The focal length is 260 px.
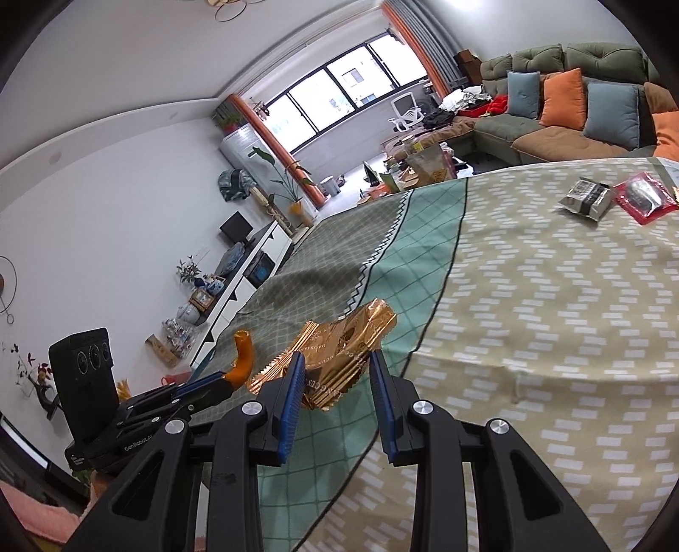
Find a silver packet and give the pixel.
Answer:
(588, 198)

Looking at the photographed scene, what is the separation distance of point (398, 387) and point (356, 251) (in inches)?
9.48

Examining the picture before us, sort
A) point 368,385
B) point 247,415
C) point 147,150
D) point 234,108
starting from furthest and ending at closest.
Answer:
point 234,108 > point 147,150 > point 368,385 > point 247,415

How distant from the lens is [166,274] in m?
1.875

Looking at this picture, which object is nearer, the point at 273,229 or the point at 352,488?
the point at 352,488

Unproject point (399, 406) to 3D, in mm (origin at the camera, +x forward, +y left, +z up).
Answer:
(79, -21, -37)

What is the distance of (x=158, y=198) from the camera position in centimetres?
200.2

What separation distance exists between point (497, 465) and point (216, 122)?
14.389 ft

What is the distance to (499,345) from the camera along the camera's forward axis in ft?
0.453

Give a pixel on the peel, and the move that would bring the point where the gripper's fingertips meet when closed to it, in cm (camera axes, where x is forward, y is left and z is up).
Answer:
[243, 357], offset (7.7, 7.9, -1.8)

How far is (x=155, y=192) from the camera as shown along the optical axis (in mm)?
1976

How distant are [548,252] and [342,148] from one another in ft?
15.699

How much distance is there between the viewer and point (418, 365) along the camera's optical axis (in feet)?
0.535

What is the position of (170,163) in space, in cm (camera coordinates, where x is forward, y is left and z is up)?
(222.3, 183.8, 144.3)

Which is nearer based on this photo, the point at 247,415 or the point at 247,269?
the point at 247,415

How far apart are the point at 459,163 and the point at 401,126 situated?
2.934 m

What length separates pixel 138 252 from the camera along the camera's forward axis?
5.529 ft

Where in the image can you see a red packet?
(645,200)

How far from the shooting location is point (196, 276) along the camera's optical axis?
206.0cm

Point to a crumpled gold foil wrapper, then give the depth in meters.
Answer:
[340,344], 0.134 meters

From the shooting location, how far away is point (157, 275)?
179.6 cm
